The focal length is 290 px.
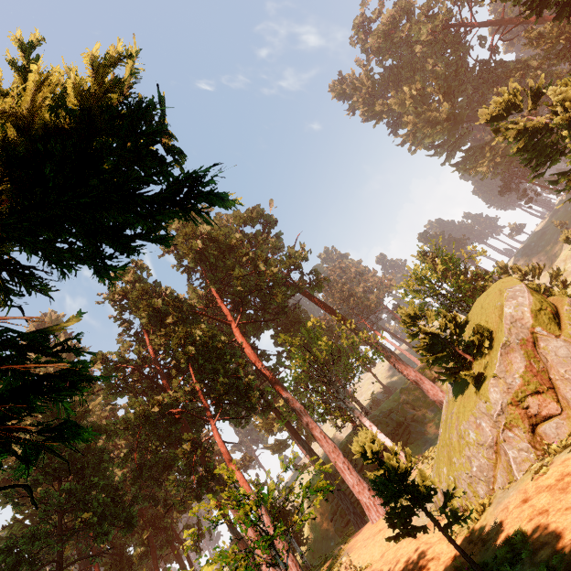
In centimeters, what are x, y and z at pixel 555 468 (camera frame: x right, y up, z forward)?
(681, -461, 741)

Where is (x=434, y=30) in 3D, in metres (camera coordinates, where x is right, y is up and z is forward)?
(28.06, 48.21, 55.99)

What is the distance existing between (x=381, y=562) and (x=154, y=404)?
54.7 feet

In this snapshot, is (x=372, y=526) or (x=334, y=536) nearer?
(x=372, y=526)

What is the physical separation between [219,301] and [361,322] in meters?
43.8

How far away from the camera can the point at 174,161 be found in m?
3.76

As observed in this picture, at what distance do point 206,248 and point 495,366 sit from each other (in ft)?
108

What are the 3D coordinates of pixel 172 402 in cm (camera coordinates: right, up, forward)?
(-822, -847, 2110)

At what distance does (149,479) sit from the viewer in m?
24.4

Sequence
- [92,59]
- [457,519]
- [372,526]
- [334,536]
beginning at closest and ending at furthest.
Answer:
1. [92,59]
2. [457,519]
3. [372,526]
4. [334,536]

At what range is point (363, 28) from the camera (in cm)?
6975

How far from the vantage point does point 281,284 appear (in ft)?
115

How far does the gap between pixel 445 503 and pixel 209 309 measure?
35.8 metres

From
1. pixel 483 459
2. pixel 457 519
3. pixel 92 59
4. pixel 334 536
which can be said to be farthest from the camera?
pixel 334 536

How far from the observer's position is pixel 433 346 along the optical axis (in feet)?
42.7

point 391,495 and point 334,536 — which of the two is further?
point 334,536

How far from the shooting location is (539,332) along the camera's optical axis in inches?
407

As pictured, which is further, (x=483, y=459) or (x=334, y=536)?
(x=334, y=536)

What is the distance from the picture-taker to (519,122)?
19.8 m

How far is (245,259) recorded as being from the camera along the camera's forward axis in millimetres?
32143

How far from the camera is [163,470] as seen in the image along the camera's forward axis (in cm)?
2580

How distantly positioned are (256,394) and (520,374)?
55.8 feet

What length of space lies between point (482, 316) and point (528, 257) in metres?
74.4
